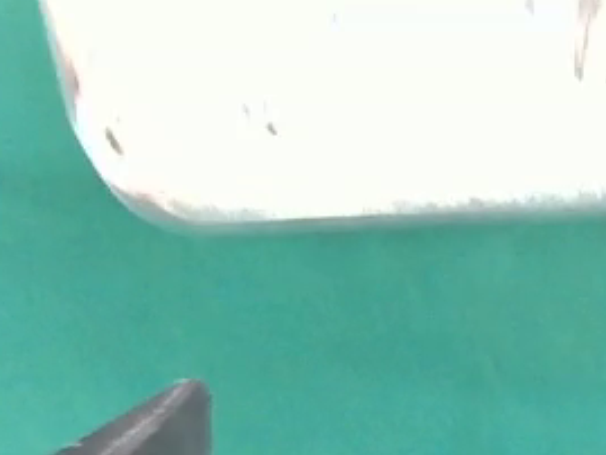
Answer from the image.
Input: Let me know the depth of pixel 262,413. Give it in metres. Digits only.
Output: 0.32
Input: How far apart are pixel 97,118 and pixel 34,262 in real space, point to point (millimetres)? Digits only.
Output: 63
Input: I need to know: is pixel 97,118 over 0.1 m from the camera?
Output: yes
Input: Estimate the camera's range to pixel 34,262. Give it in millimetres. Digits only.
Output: 328
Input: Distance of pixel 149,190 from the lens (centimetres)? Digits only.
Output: 30
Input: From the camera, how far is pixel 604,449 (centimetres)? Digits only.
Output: 28
